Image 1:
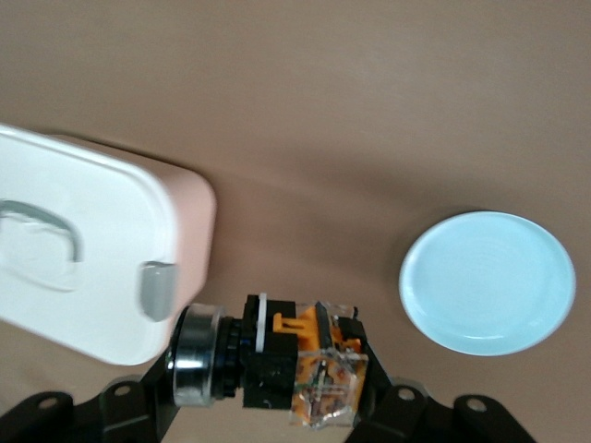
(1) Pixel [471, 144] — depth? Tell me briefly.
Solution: Roughly 39.3 centimetres from the viewpoint.
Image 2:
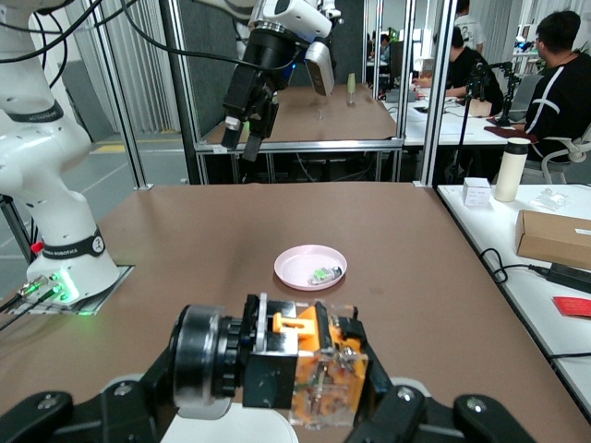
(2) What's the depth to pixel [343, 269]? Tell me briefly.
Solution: Roughly 90.7 centimetres from the viewpoint.
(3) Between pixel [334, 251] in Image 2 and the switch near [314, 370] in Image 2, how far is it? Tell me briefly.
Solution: Somewhere around 84.6 centimetres.
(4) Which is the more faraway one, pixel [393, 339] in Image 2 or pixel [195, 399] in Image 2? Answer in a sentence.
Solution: That would be pixel [393, 339] in Image 2.
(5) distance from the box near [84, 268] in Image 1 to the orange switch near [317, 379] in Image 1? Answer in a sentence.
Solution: The distance is about 36.9 centimetres.
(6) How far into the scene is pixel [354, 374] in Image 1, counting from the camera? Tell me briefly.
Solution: Depth: 11.8 centimetres.
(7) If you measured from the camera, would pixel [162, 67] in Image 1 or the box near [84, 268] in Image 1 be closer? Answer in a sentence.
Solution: That would be the box near [84, 268] in Image 1.
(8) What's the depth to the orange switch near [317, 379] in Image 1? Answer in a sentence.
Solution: I'd estimate 11.6 centimetres.
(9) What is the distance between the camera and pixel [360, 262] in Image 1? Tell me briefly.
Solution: Close to 46.4 centimetres.
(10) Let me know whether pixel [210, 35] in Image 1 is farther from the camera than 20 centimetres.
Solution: Yes.
